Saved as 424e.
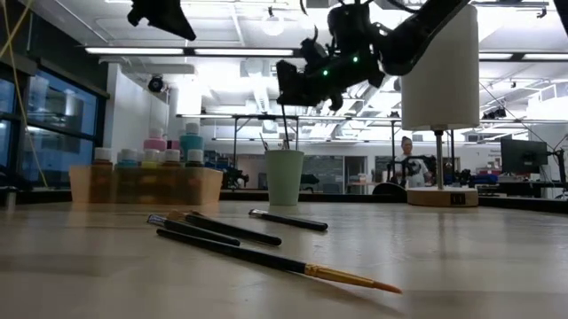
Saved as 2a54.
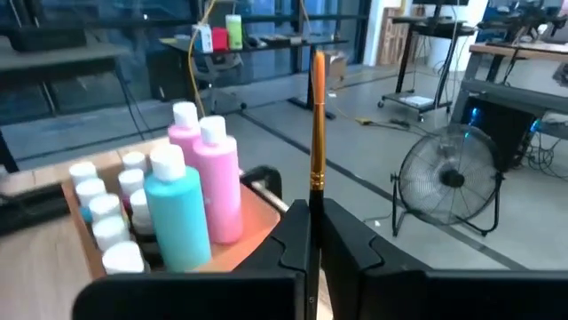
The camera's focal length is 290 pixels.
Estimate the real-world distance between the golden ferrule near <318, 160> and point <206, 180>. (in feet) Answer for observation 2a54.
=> 0.8
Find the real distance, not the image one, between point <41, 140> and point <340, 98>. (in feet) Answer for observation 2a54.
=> 10.1
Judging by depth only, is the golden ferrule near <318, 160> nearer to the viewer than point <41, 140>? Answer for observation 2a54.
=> yes
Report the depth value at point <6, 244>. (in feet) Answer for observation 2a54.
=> 1.2
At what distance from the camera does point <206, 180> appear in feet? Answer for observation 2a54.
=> 1.1
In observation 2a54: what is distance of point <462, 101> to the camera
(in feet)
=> 7.8
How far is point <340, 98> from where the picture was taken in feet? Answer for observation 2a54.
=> 11.8
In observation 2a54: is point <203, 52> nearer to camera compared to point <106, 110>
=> yes
